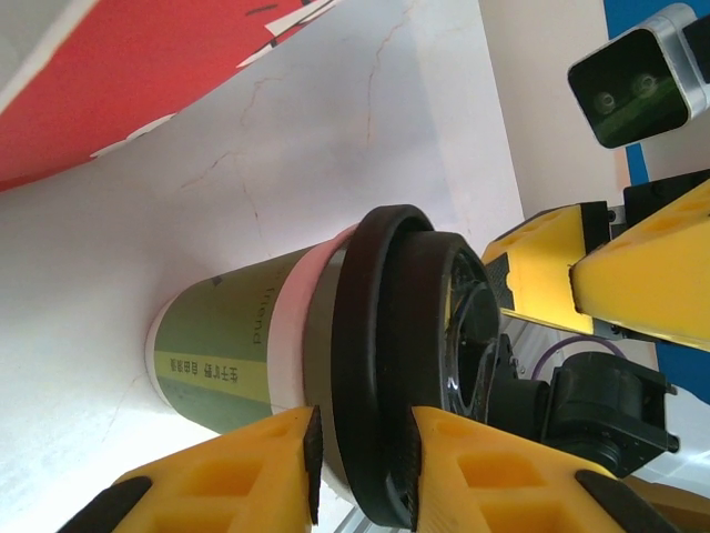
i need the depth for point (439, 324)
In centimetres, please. about 9.9cm
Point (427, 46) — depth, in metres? about 0.419m
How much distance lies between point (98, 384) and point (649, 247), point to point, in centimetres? about 19.4cm
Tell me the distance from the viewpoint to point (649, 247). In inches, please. about 4.5in
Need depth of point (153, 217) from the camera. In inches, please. about 7.6in
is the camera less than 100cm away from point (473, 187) yes
